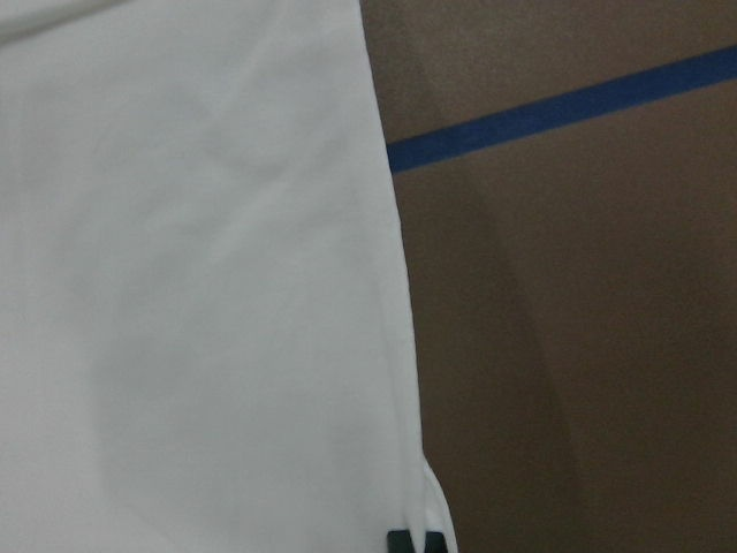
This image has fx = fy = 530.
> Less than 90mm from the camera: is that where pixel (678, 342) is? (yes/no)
No.
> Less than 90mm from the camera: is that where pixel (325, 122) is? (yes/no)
No.
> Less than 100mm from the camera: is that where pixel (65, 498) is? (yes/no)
No.
